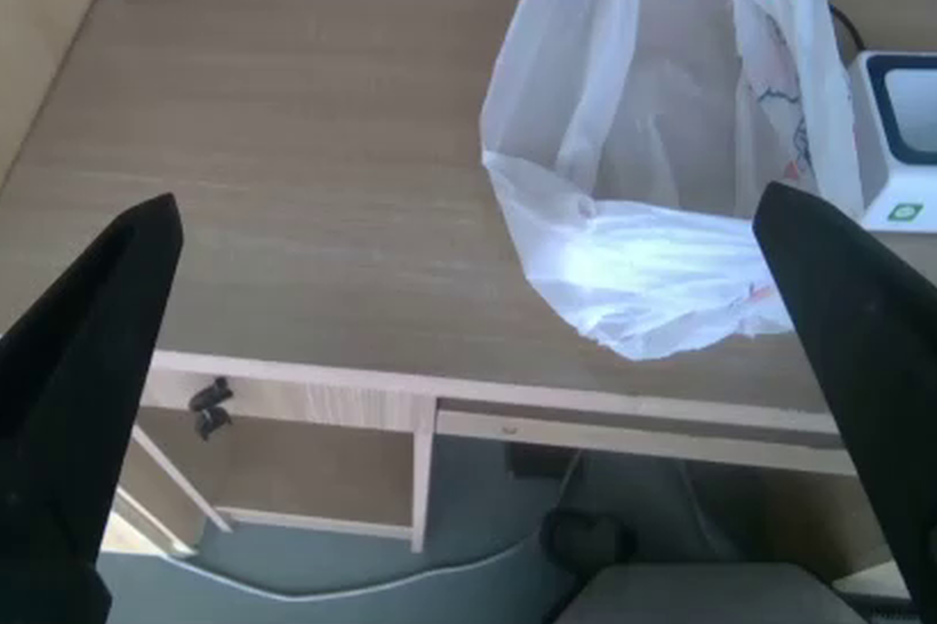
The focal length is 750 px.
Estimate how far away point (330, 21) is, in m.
0.622
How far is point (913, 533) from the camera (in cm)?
9.0
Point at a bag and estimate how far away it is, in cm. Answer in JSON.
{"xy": [668, 120], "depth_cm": 55.0}
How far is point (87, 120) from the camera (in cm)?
55.7
